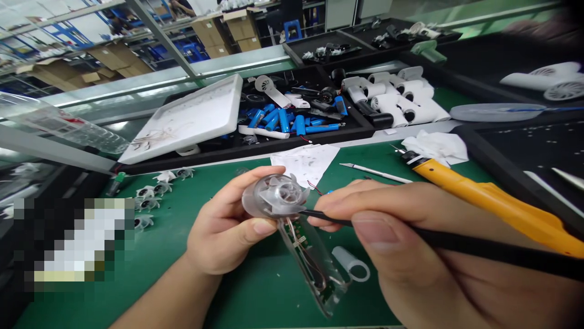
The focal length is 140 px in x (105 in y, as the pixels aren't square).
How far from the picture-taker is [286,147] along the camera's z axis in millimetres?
278

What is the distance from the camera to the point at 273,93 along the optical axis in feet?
1.11

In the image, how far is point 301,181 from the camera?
258 mm

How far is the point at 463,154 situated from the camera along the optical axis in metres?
0.23

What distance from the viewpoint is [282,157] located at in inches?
11.41

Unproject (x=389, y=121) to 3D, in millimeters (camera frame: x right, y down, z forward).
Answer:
(191, -110, 280)

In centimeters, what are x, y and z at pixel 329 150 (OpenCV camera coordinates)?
(7.5, -3.6, 28.4)

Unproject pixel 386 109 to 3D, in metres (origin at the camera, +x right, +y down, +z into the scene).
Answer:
(0.208, -0.159, 0.312)

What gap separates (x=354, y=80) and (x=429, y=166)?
0.35 m

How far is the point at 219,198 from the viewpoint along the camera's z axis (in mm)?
117

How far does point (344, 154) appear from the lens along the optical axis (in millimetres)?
275

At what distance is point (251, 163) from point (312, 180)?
0.444 feet

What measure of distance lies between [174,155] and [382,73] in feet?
1.87

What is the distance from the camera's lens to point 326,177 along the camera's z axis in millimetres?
253

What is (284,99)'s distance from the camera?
32.8 centimetres

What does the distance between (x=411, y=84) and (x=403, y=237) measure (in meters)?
0.46

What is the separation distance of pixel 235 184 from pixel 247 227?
4.4cm
